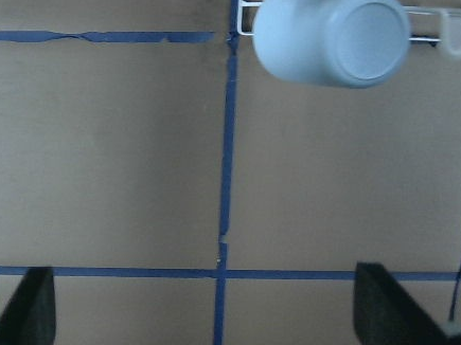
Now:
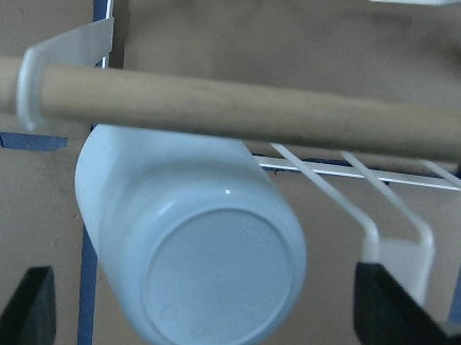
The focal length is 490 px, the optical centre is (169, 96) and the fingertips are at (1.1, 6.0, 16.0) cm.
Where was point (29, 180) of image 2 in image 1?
[188, 63]
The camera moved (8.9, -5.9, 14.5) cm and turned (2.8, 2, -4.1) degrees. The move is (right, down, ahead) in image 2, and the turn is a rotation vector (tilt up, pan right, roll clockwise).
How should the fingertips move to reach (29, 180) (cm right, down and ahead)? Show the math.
Match in image 1: (188, 63)
Lens distortion: small
Corrected for the turn = (188, 63) rotated by (-2.8, -2, 4.1) degrees = (172, 88)
Shift in x = 172 − 29 = 143 px
Pixels from centre = 172 − 169 = 3 px
Depth = (focal length × move right − pixels from centre × move ahead) ÷ shift = (490 × 8.9 − 3 × 14.5) ÷ 143 = (4361 − 43.5) ÷ 143 = 4317.5 ÷ 143 = 30.2 cm
Right of the camera = (x − centre x) × depth ÷ focal length = (29 − 169) × 30.2 ÷ 490 = -8.6 cm
Down from the camera = (y − centre y) × depth ÷ focal length = (180 − 96) × 30.2 ÷ 490 = 5.2 cm
Offset = (right, down, depth) − fingertips = (-8.6, 5.2, 30.2) − (1.1, 6.0, 16.0) = (-9.7, -0.8, 14.2) cm
Is that point where the fingertips would close? no
